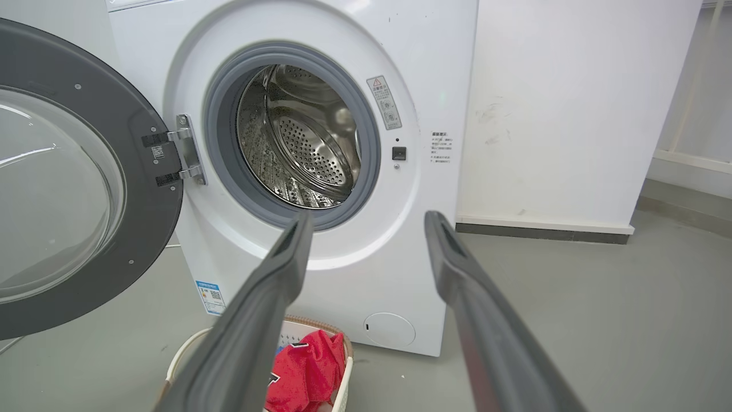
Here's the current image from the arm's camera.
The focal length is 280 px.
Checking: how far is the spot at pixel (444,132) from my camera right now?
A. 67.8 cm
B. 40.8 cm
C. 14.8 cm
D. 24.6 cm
B

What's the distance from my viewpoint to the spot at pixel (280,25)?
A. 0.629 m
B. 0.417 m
B

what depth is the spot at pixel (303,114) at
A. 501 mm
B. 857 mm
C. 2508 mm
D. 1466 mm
B

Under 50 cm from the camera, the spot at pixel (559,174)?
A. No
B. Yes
A

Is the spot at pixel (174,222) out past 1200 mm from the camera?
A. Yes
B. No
B

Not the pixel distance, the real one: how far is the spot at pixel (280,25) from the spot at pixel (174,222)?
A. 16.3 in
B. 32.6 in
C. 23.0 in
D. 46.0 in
A

